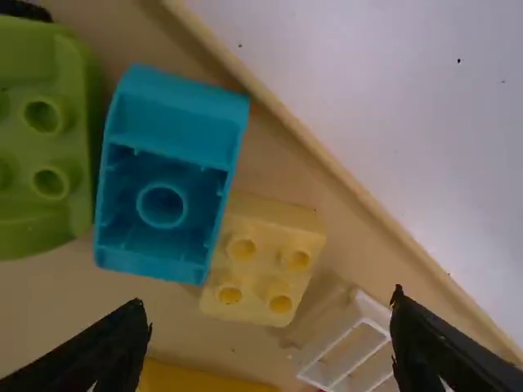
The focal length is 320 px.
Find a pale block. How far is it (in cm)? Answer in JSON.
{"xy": [265, 260], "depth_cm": 9.5}
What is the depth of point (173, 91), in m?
0.076
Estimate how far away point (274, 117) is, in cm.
9.8
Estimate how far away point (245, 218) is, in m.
0.089
